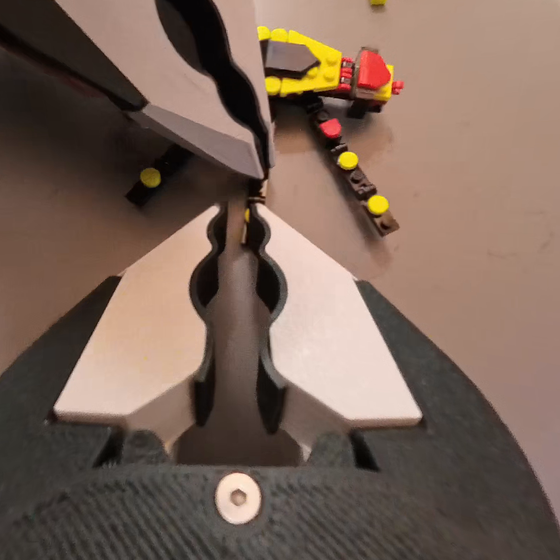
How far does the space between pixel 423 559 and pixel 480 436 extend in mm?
25

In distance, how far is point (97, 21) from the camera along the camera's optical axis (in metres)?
0.085

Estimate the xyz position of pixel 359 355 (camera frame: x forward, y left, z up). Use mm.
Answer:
(79, -15, -14)

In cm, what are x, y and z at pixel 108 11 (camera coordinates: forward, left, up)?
(8.6, 4.5, 7.0)

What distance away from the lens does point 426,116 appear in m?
0.186

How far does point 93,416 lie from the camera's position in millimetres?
63

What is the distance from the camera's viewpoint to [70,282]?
14.7 centimetres

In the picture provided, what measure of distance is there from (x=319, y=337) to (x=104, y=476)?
0.151 feet

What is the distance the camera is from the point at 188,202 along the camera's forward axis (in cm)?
16.0

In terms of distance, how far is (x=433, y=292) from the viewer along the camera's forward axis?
172 mm

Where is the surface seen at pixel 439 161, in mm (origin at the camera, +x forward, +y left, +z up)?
(183, -75, 58)

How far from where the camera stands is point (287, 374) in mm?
74

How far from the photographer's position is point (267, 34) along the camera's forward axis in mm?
154

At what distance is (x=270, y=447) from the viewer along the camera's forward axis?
0.495 ft
